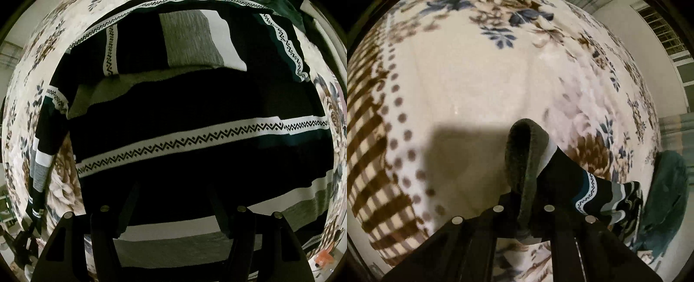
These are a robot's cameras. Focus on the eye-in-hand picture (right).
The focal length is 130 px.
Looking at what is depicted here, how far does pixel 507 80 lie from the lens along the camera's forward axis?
0.144m

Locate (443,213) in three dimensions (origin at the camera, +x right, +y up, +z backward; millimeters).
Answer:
(-73, -61, -103)

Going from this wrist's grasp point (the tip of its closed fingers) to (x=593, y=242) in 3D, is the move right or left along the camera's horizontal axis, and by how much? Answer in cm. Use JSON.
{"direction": "right", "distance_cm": 3.6}

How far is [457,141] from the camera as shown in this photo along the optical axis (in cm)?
11.7

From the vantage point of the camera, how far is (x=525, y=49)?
6.34 inches

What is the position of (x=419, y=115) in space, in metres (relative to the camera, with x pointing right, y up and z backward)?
(-0.097, 0.034, -0.100)

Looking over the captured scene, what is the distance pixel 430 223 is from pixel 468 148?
88 mm

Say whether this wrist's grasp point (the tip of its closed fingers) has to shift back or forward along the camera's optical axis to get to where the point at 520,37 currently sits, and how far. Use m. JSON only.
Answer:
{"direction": "forward", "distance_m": 0.030}

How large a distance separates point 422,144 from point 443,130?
0.024 m

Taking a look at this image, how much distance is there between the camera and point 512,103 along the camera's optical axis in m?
0.144

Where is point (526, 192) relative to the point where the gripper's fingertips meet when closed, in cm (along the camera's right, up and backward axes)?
(0.4, 0.7, 4.6)

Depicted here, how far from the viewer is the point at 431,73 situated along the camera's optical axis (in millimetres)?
105

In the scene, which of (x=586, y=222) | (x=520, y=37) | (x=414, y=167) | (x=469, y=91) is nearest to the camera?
(x=586, y=222)

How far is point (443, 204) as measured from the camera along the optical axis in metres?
0.104

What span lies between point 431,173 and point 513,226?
0.283 feet

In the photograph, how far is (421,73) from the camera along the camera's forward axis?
100 mm

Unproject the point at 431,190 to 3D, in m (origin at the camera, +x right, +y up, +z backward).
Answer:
(-0.083, -0.038, -0.100)

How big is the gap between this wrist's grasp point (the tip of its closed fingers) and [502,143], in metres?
0.045

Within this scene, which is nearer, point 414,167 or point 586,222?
point 586,222

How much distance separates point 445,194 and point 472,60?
152mm

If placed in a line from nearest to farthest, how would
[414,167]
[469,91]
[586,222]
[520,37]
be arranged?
[586,222] → [414,167] → [469,91] → [520,37]

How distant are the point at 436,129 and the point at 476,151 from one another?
46 mm

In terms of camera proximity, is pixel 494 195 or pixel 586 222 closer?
pixel 586 222

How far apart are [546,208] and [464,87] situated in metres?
0.134

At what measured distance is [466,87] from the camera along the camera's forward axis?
0.123m

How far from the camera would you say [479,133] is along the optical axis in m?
0.126
